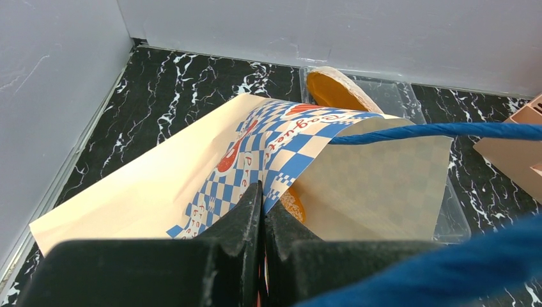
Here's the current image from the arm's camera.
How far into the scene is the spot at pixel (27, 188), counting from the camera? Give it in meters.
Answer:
0.392 m
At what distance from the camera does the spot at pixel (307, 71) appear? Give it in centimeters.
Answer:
59.8 cm
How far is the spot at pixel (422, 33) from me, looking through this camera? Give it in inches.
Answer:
21.8 in
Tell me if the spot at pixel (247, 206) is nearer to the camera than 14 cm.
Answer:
yes
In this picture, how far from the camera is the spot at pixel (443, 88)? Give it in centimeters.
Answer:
62.5 cm
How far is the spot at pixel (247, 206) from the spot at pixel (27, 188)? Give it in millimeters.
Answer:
440 mm
